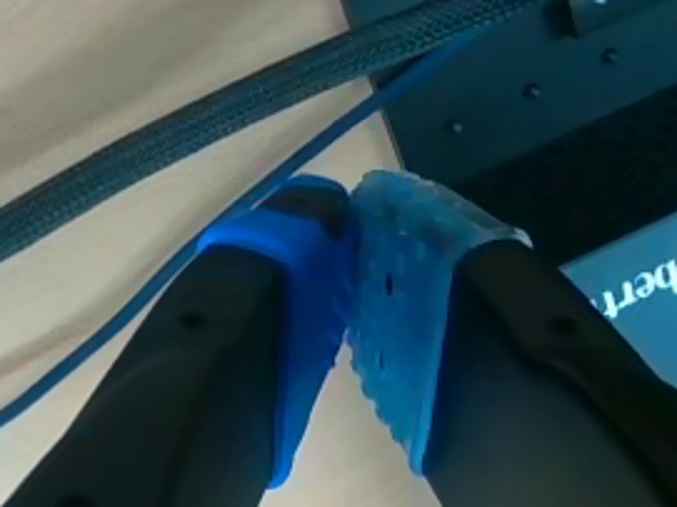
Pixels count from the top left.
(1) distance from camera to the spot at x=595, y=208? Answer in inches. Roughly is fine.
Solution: 12 inches.
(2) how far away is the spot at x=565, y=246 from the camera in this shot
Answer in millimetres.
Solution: 300 millimetres.
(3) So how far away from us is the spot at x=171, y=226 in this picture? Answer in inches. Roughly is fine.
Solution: 13 inches.
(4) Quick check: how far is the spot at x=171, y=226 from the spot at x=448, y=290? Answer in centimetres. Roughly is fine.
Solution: 24 centimetres.
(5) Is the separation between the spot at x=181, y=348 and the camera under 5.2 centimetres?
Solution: No.
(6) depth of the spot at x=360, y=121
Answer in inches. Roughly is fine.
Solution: 13 inches.
